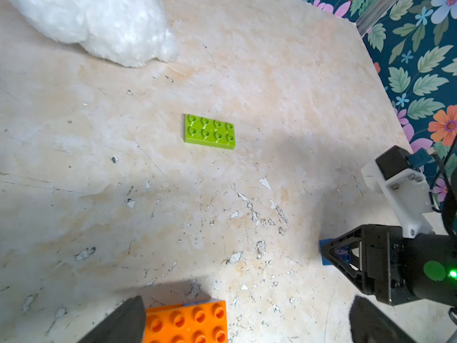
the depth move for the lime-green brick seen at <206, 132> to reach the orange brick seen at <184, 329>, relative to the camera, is closer
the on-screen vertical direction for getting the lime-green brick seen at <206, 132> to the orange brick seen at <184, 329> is down
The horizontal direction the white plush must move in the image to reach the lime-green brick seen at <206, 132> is right.
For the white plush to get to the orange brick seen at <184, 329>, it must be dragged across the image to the right.
